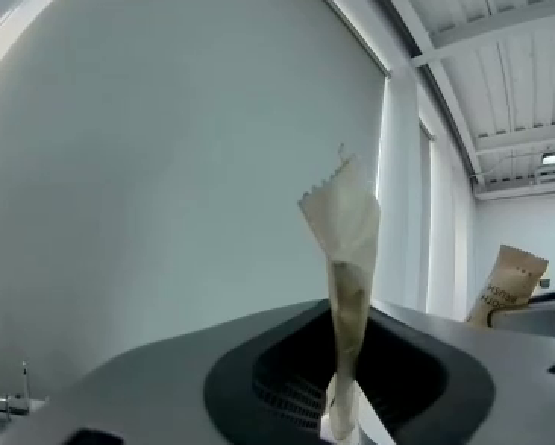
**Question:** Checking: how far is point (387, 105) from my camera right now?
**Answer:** 53.1 inches.

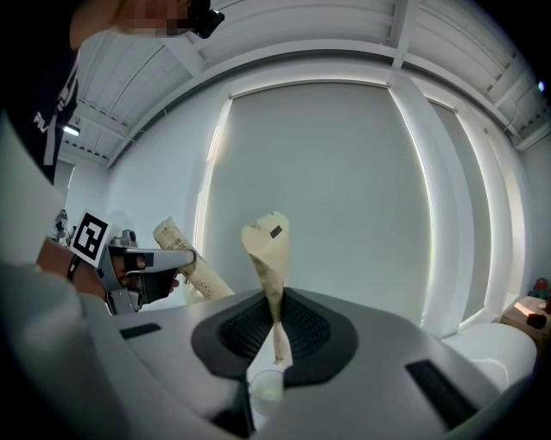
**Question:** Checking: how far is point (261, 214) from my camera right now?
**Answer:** 31.7 inches.

